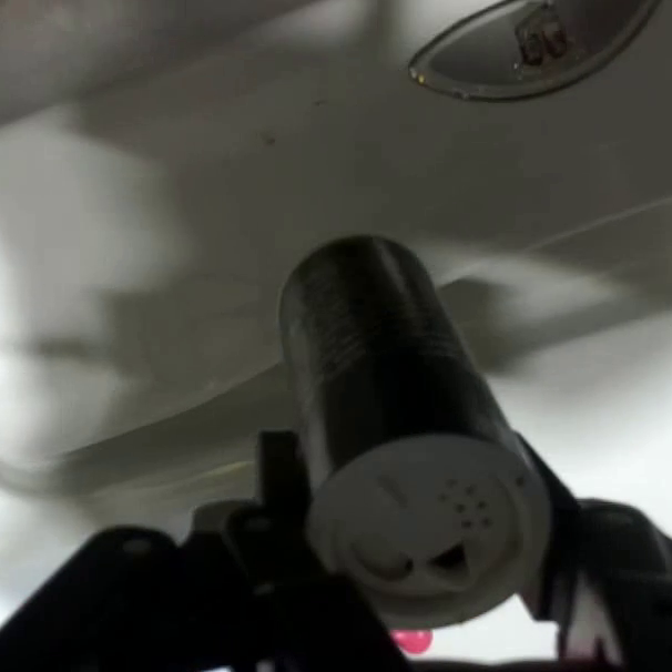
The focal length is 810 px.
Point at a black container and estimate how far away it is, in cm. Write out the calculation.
Pixel: (366, 326)
Edges: (288, 376), (461, 340)
Apparent span = sqrt((461 - 288)^2 + (376 - 340)^2) = 177 px
Real span ≈ 3.5 cm
Depth = focal length * real span / apparent span = 810 * 3.5 / 177 = 16.0 cm
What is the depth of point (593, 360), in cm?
32.2
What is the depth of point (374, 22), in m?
0.297
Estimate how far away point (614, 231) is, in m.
0.306
